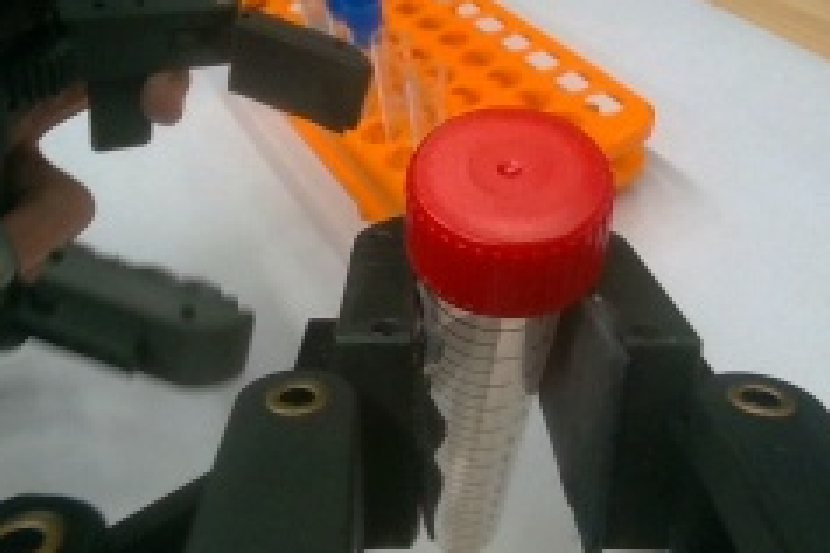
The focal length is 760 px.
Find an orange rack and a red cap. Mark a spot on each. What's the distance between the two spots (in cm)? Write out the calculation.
Orange rack: pixel (499, 64), depth: about 36.7 cm
Red cap: pixel (509, 190), depth: about 7.9 cm
Offset across the image: about 8.7 cm
Depth offset = 36.7 - 7.9 = 28.8 cm
Total distance = sqrt(offset across the image^2 + depth offset^2) = sqrt(8.7^2 + 28.8^2) = 30.1 cm
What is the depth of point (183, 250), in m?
0.37
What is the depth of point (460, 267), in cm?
7.8
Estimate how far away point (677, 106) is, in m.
0.40
